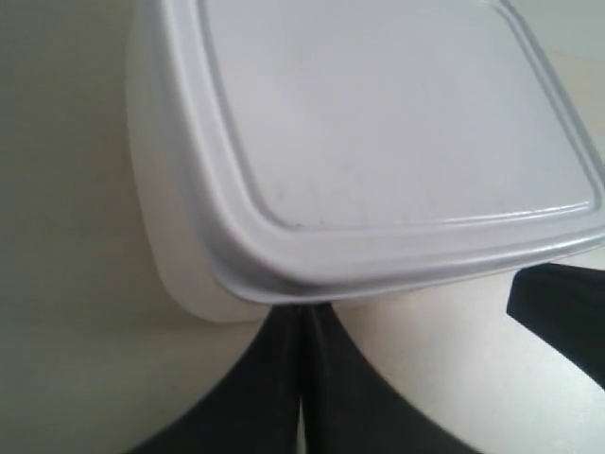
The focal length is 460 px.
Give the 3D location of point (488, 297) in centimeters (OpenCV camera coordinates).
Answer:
(9.5, 4.6, 23.7)

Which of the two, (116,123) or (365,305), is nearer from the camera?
(116,123)

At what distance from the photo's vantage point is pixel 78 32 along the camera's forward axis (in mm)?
180

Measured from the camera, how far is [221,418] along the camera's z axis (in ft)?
0.215

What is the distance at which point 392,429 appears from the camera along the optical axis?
6.4cm

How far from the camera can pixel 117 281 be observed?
15.4 cm

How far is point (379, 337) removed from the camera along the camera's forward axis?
0.196 metres

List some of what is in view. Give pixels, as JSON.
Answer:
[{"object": "container", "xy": [379, 124]}]

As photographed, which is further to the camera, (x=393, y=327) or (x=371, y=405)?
(x=393, y=327)

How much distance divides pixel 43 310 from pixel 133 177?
0.175ft

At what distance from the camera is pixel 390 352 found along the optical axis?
0.641 feet

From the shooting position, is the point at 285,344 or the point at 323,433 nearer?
the point at 323,433

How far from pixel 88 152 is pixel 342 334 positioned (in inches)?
4.63

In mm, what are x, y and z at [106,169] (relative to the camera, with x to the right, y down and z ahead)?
(-69, -13, 165)

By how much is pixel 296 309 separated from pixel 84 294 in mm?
79

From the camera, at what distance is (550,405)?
0.230 metres

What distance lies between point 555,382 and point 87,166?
23.9cm

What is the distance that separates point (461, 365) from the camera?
212mm
